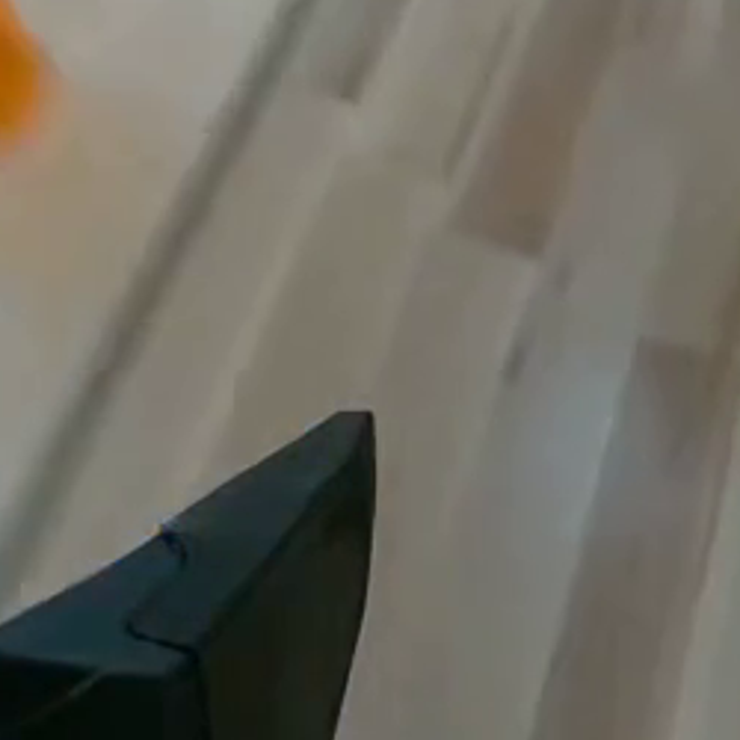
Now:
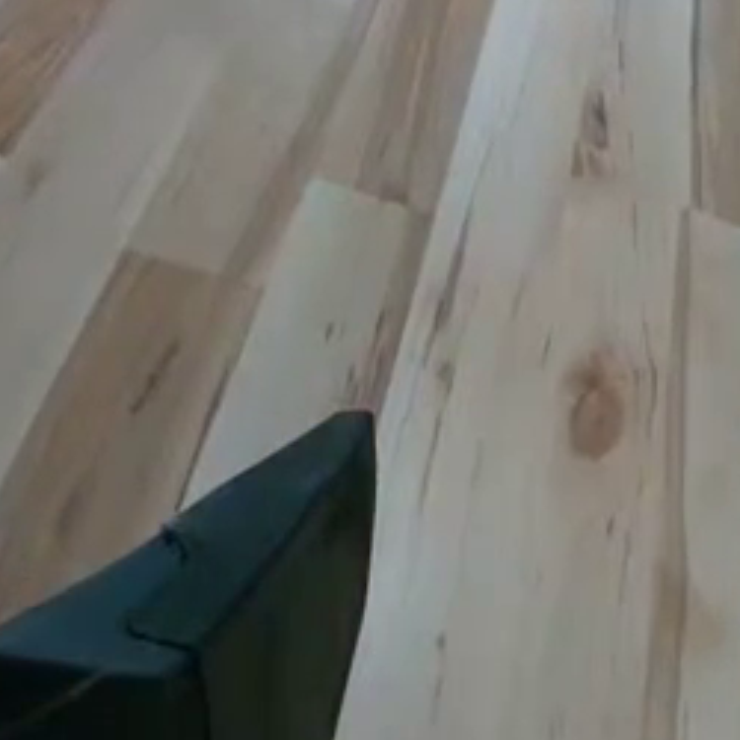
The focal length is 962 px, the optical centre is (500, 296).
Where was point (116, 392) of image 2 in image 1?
[649, 458]
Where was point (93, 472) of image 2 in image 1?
[642, 523]
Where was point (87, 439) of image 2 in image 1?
[634, 497]
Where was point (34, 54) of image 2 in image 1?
[541, 160]
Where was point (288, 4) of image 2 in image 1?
[731, 85]
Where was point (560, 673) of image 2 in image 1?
out of view
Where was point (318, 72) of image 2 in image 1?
out of view
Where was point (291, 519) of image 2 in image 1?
on the gripper
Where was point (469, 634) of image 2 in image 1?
out of view
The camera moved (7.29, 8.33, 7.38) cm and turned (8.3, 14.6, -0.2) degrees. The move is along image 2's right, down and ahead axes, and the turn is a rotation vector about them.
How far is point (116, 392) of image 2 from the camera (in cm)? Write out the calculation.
Match in image 1: (649, 458)
Lens distortion: small
With the camera's turn undone = (649, 458) rotated by (-8.3, -14.6, 0.2) degrees = (402, 605)
Parallax in x = 402 − 116 = 286 px
Pixels from centre = 402 − 500 = -98 px
Depth = (focal length × move right − pixels from centre × move ahead) / parallax = (962 × 7.29 − (-98) × 7.38) / 286 = (7012.98 − (-723.24)) / 286 = 7736.22 / 286 = 27.0 cm
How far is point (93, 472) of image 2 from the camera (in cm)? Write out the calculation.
Match in image 1: (642, 523)
Lens distortion: small
With the camera's turn undone = (642, 523) rotated by (-8.3, -14.6, 0.2) degrees = (395, 676)
Parallax in x = 395 − 93 = 302 px
Pixels from centre = 395 − 500 = -105 px
Depth = (focal length × move right − pixels from centre × move ahead) / parallax = (962 × 7.29 − (-105) × 7.38) / 302 = (7012.98 − (-774.9)) / 302 = 7787.88 / 302 = 25.8 cm
